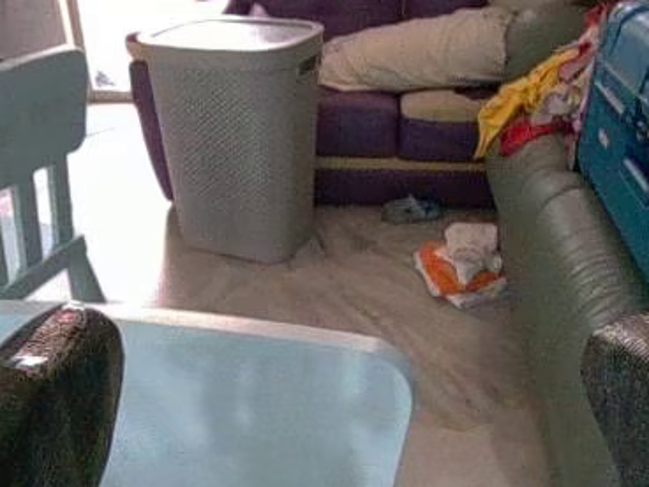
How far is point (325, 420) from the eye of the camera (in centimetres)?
46.5

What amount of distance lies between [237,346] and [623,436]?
1.261ft

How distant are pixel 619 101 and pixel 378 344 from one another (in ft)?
2.280

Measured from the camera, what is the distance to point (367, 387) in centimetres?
45.7

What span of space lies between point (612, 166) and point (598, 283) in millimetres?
186

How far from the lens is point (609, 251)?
3.110 ft

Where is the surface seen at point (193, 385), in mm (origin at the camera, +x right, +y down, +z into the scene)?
(-88, 96, 474)

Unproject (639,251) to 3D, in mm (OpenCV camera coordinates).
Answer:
(377, 11, 873)

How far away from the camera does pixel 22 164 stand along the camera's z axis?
1.165m

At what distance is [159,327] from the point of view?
0.470 meters

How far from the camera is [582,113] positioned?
1166 millimetres

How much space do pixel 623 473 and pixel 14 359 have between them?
7.9 cm

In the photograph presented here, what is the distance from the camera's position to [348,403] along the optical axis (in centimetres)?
46.0

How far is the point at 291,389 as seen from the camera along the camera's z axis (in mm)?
464

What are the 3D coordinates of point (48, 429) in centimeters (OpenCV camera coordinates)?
(-2.8, 1.9, 7.0)

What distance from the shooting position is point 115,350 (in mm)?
103
